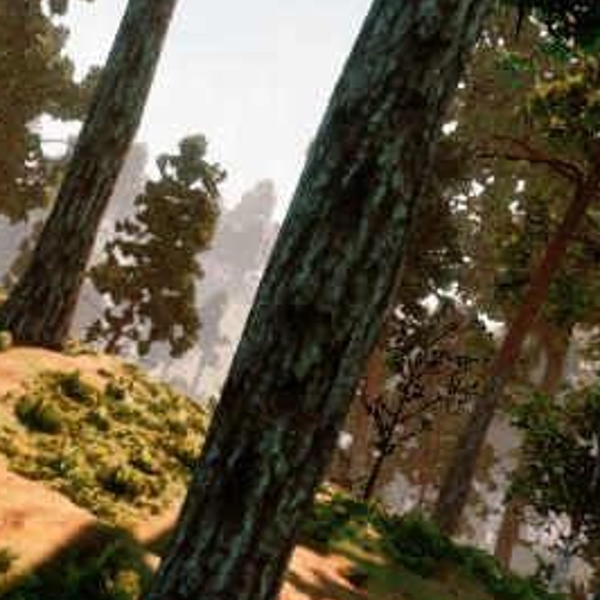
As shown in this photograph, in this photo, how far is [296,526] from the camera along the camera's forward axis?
11.3 ft

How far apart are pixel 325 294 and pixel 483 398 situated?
27.7 metres

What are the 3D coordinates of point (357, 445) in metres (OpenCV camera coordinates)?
(4.28, 12.02, 60.81)

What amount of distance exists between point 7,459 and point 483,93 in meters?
66.5

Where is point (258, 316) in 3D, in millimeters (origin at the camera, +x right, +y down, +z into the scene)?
(-220, 83, 3456)

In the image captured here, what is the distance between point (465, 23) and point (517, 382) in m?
63.3

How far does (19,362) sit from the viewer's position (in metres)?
11.7

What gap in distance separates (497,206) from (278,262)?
202 feet

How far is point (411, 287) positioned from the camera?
41972mm

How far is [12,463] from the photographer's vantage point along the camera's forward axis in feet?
21.6

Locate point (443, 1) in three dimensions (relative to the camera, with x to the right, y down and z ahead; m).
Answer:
(0.64, -1.39, 3.52)

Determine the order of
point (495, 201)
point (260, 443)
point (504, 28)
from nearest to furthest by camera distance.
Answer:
point (260, 443) < point (495, 201) < point (504, 28)

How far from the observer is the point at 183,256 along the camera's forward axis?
1676 inches

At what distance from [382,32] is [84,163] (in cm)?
1115

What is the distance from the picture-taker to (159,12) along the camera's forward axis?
13.9 m

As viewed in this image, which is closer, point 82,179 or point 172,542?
point 172,542

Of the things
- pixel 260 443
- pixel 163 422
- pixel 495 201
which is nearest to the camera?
pixel 260 443

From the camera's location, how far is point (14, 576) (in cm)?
465

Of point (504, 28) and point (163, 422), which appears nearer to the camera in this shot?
point (163, 422)

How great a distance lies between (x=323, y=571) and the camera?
32.4 feet

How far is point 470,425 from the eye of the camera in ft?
97.4

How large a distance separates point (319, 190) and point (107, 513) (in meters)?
5.49

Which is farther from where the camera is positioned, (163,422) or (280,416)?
(163,422)
